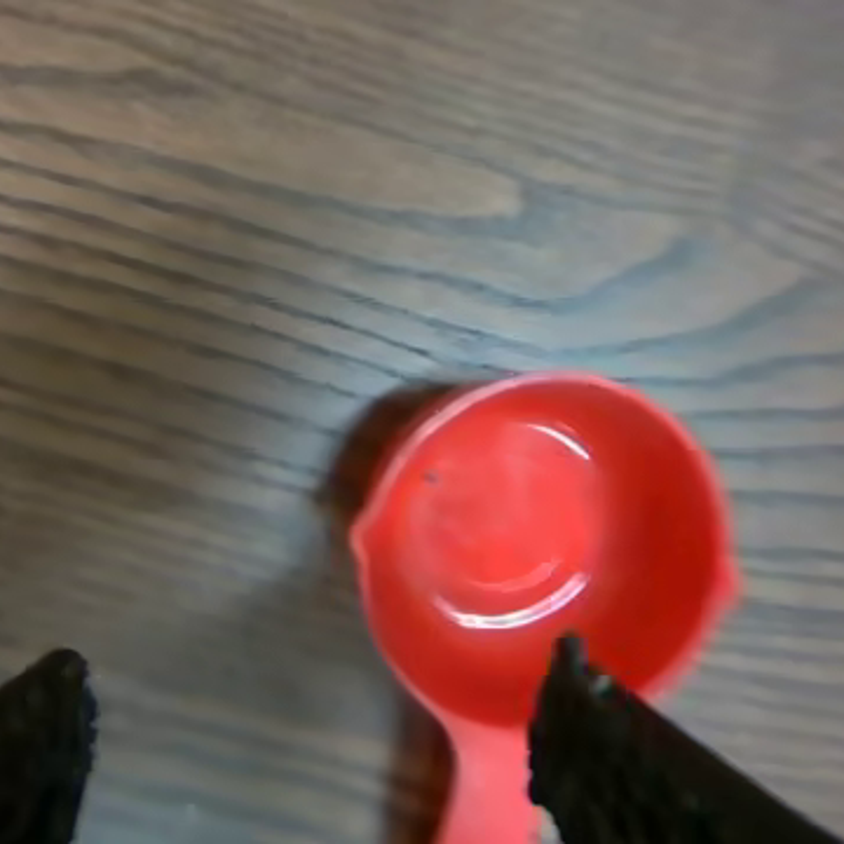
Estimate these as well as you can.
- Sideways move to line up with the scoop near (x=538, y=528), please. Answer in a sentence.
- The off-center distance of the scoop near (x=538, y=528) from the gripper centerline is 42 mm right.
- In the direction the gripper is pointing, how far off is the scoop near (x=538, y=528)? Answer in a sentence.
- Looking down the gripper's axis, the fingertips are behind the scoop near (x=538, y=528) by 56 mm.
